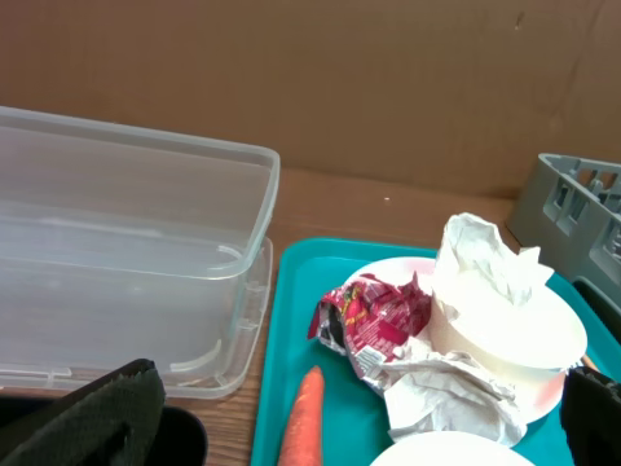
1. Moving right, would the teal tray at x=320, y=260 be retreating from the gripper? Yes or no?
No.
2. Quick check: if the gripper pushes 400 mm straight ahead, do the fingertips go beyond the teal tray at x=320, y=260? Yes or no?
Yes.
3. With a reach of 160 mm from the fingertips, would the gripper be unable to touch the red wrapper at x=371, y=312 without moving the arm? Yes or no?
Yes.
